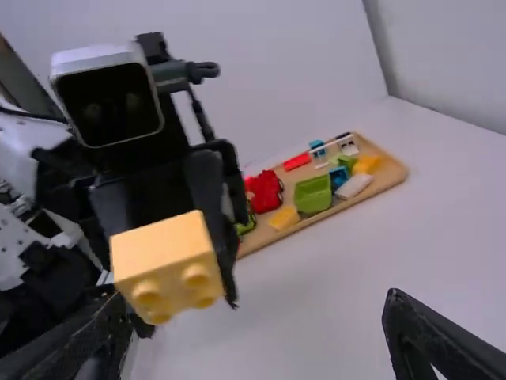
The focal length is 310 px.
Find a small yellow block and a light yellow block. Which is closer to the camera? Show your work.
Small yellow block: at (287, 217), depth ≈ 54.7 cm
Light yellow block: at (166, 269), depth ≈ 10.1 cm
Compare the depths: 10.1 < 54.7
Closer: light yellow block
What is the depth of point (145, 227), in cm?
11.0
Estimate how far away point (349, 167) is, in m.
0.593
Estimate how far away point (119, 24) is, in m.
0.700
